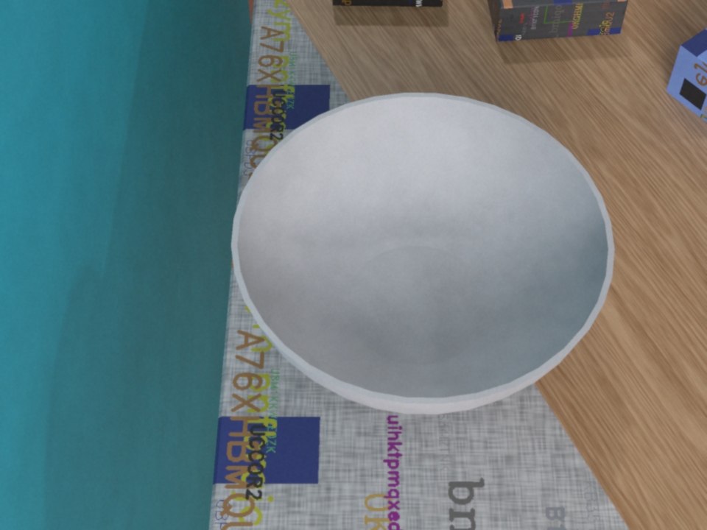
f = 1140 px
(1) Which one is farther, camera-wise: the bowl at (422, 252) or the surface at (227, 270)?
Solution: My answer is the surface at (227, 270).
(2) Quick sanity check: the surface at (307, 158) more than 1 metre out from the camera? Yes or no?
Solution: No
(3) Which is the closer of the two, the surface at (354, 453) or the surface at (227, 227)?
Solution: The surface at (354, 453) is closest.
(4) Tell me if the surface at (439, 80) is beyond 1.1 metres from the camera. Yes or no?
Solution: No
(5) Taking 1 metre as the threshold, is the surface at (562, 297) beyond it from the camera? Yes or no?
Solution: No
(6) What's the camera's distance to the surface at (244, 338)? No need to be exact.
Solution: It's 0.61 metres away.
